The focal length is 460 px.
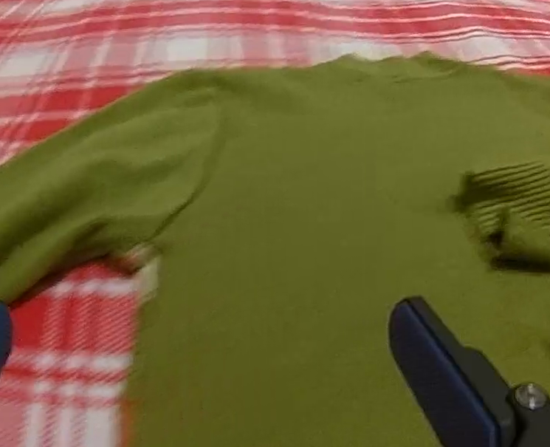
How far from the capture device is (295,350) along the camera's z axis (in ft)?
0.605

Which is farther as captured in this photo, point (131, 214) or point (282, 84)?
point (282, 84)

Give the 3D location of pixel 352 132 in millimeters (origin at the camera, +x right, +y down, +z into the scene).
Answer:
(52, -59, 293)

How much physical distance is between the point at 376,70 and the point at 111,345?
0.980 ft

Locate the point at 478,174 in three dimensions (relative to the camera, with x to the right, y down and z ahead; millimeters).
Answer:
(125, -26, 254)

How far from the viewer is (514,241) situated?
225 mm

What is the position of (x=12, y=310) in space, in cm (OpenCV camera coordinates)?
(-12.4, 4.6, 18.9)

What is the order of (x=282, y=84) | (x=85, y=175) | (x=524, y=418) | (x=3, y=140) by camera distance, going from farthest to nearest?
(x=282, y=84) → (x=3, y=140) → (x=85, y=175) → (x=524, y=418)

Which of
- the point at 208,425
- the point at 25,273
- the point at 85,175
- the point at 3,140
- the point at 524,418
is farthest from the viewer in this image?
the point at 3,140

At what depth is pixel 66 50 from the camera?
1.216ft

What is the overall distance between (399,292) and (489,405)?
135 mm

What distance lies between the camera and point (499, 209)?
0.815 feet

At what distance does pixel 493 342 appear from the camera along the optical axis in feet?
0.628

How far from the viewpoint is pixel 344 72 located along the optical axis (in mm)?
352

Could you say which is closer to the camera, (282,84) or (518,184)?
(518,184)

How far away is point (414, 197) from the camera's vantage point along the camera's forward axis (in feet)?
0.829

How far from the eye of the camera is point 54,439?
15.1 cm

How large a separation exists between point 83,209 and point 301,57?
0.243m

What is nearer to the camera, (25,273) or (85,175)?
(25,273)

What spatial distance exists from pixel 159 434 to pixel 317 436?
2.35 inches

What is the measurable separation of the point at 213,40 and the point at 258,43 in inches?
1.63

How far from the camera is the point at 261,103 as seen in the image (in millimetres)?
309
